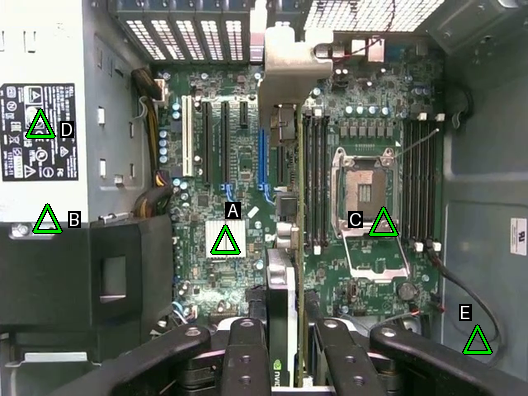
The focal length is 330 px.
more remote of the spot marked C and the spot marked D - The spot marked C
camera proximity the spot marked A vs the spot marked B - The spot marked B
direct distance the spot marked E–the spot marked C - 14 centimeters
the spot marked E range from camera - 32 centimeters
